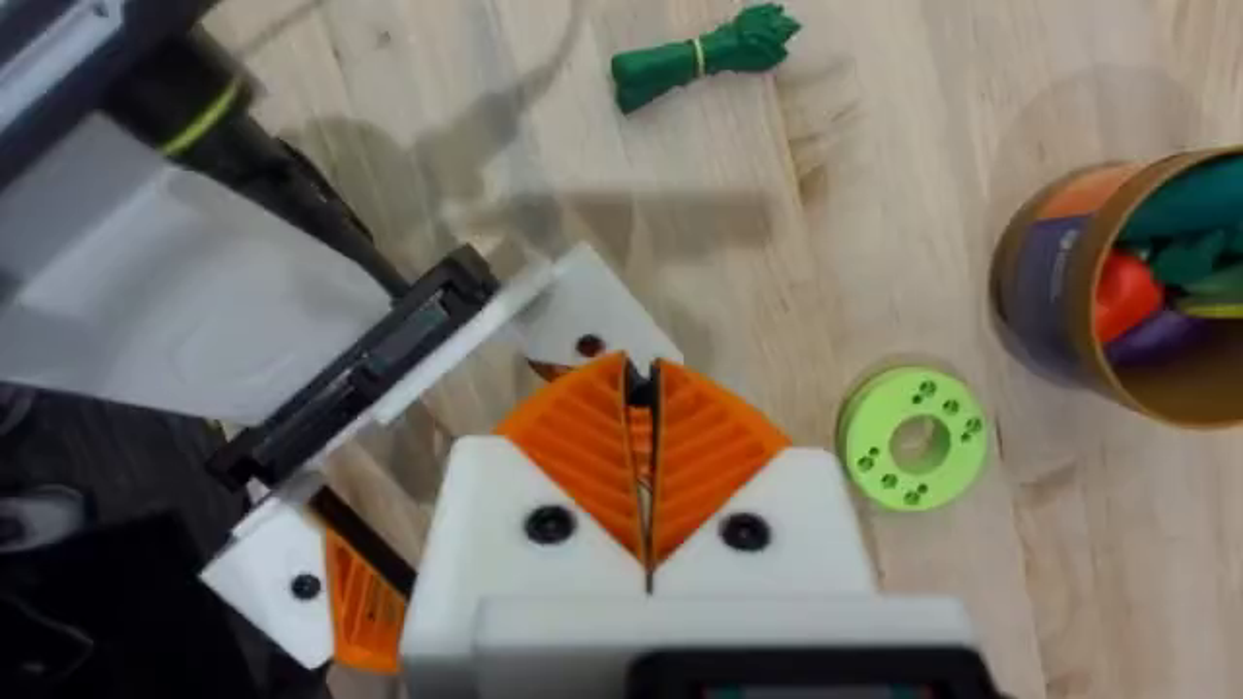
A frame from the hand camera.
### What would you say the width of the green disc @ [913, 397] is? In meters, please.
Approx. 0.084 meters.

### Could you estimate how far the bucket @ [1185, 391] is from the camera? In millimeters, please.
Approx. 382 millimeters.

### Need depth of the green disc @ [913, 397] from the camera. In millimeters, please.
Approx. 423 millimeters.

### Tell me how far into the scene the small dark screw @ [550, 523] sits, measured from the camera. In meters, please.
Approx. 0.139 meters.

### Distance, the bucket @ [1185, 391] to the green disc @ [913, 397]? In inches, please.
Approx. 5.4 inches.

